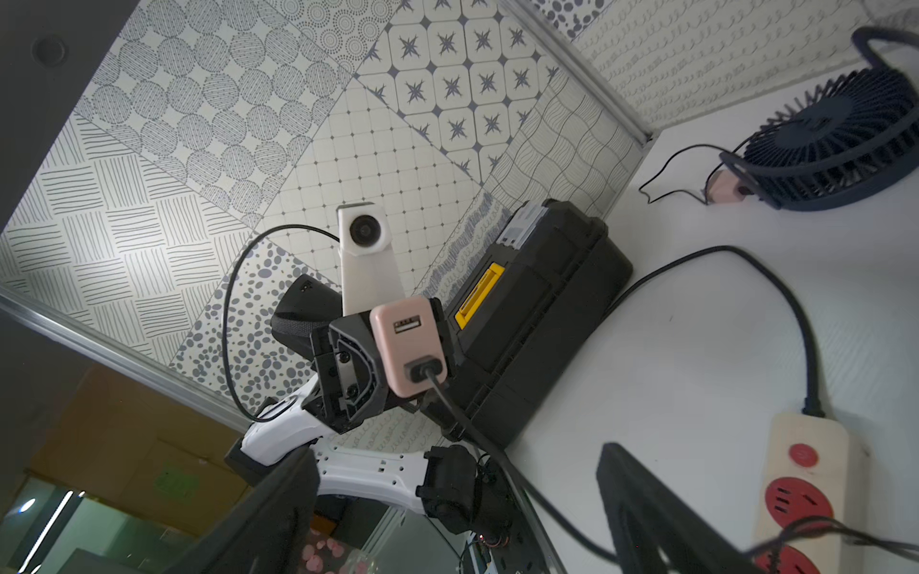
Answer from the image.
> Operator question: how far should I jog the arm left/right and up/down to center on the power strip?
27.1 cm right, 14.3 cm down.
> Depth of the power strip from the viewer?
24.3 cm.
